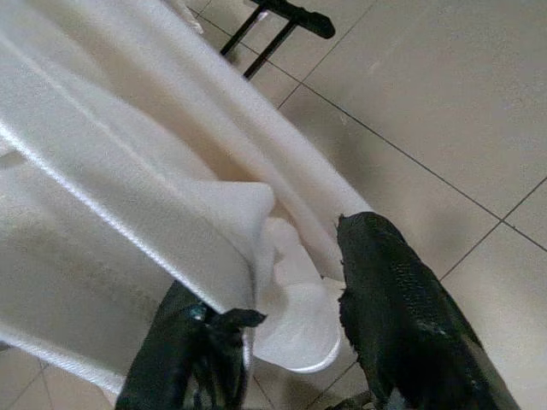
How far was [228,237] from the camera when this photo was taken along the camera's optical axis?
79 millimetres

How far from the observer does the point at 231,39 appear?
1.018 metres

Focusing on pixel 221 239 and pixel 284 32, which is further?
pixel 284 32

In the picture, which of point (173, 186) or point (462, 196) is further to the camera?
point (462, 196)

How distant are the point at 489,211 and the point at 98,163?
70.6cm

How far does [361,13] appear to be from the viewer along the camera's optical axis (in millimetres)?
850

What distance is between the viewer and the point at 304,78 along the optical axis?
86.8cm

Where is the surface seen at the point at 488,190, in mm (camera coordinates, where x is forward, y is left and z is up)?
(633, -401, 25)

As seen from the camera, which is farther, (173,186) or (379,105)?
(379,105)

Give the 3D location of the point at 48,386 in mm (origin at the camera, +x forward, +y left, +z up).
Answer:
(933, 599, -491)

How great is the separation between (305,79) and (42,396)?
1083 millimetres

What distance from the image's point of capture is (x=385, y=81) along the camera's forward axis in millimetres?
788

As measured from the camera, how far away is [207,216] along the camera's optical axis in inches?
2.98

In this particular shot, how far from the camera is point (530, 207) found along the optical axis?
1.964ft

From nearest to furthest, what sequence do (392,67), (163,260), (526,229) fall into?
1. (163,260)
2. (526,229)
3. (392,67)

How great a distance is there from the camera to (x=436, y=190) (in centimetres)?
67.2

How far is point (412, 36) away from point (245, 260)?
34.63 inches

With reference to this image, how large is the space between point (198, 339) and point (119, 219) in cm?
2.6

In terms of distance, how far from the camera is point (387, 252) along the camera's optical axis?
0.071 meters

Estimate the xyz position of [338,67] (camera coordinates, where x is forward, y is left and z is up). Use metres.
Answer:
(0.839, -0.163, 0.332)

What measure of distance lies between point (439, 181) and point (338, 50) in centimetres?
41.4

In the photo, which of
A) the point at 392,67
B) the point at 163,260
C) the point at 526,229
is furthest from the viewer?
the point at 392,67
